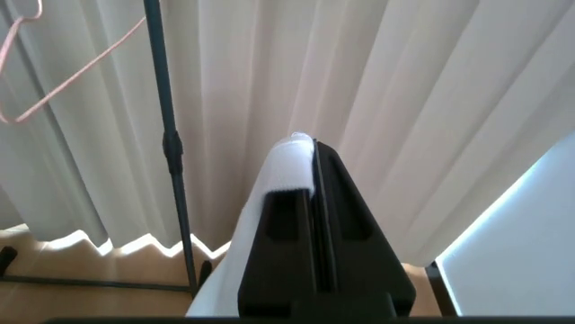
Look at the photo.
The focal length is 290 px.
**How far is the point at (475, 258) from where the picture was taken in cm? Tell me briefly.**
Approximately 111.1 cm.

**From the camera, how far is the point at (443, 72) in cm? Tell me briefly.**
The depth is 69.4 cm.

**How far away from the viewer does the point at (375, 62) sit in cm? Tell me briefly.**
Somewhere near 68.4 cm.

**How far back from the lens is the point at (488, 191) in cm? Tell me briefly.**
Close to 99.0 cm.

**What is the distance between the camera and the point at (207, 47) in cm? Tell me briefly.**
Approximately 64.7 cm.

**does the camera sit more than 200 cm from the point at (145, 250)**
no

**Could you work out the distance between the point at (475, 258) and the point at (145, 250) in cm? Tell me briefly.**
I'd say 132.5 cm.

